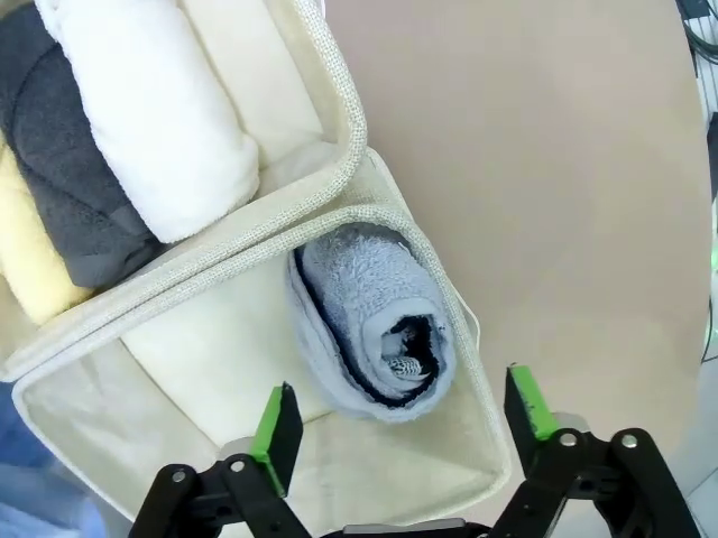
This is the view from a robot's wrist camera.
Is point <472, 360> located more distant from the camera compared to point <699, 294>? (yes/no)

no

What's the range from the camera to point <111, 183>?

approx. 20.2 cm

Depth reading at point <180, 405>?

approx. 35.7 cm

